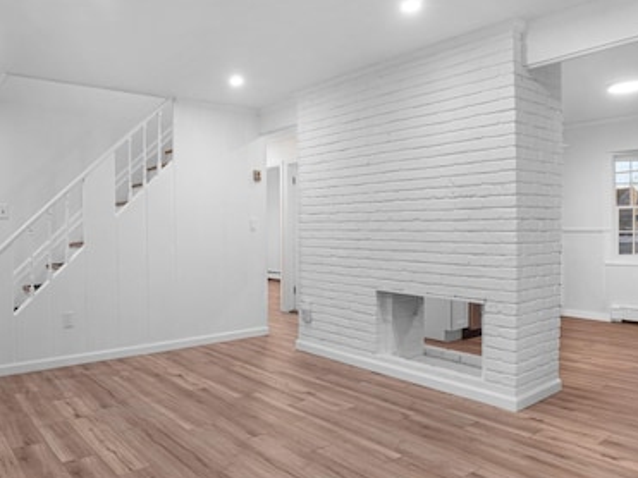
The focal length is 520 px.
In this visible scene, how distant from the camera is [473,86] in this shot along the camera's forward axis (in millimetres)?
3800

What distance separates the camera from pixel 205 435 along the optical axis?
2.97 metres

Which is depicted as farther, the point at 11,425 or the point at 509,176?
the point at 509,176

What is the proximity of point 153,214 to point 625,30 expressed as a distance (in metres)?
3.85

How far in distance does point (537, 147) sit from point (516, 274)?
35.4 inches

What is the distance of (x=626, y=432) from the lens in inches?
132

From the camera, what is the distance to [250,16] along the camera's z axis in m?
3.26

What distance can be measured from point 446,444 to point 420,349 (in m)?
1.70

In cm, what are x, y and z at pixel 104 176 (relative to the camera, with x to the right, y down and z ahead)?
(-200, -58, 456)

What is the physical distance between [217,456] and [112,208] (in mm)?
2752

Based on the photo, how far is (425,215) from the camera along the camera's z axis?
4.08 metres

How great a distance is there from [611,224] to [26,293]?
704cm

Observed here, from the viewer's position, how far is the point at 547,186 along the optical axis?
3918 millimetres

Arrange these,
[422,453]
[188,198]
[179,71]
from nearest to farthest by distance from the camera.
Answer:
[422,453] < [179,71] < [188,198]

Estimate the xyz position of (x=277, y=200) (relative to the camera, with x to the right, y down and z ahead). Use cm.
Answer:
(-89, -80, 1063)

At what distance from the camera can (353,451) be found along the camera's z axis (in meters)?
2.87

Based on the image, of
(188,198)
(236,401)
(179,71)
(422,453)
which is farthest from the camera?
(188,198)

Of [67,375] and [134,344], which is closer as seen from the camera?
[67,375]

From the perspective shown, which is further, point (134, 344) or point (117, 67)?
point (134, 344)

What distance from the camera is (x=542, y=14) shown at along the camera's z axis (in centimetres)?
355

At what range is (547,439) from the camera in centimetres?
320

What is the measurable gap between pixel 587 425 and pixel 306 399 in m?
1.69

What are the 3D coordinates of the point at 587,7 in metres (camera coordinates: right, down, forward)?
(1.58, -1.39, 3.42)
